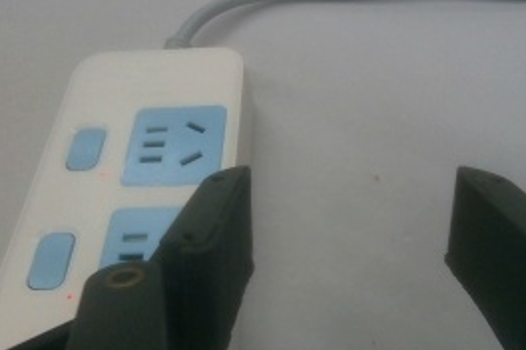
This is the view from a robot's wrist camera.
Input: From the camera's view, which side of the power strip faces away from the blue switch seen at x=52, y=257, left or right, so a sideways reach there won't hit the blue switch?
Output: right
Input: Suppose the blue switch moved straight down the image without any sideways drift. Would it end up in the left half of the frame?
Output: yes
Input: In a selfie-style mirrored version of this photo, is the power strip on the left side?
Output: no
